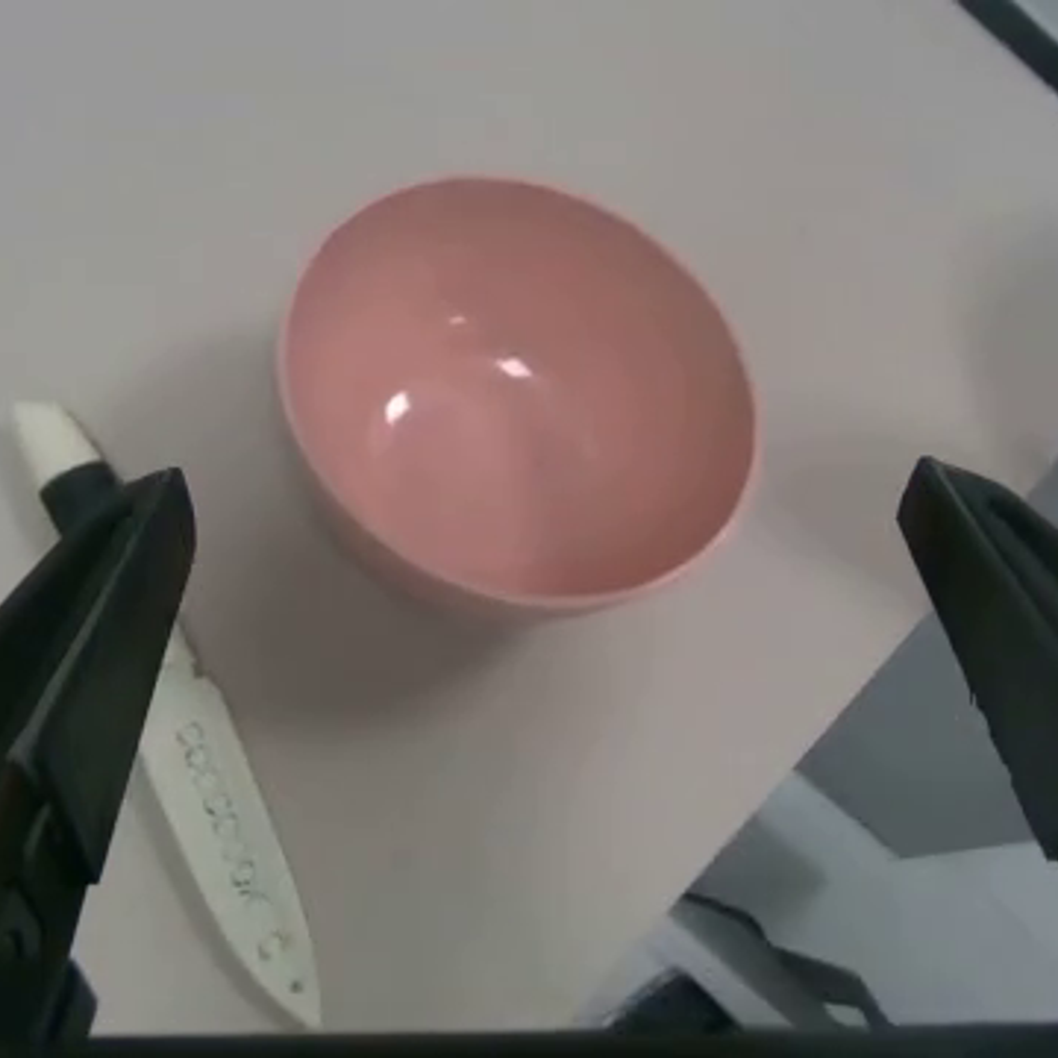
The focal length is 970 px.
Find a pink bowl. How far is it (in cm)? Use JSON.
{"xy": [515, 371], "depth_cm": 37.2}
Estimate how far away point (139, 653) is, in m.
0.107
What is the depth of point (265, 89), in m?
0.422
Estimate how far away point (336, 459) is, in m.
0.315
